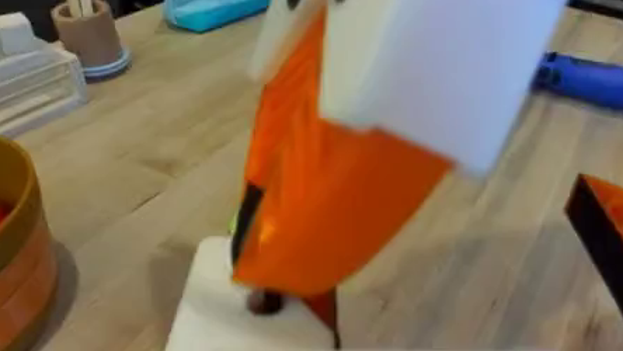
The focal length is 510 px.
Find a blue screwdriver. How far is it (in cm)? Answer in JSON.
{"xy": [606, 84], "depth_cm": 56.6}
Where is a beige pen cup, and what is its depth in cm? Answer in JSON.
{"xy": [89, 35], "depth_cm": 54.0}
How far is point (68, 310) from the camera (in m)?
0.33
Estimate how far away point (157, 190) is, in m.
0.43
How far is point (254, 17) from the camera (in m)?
0.73
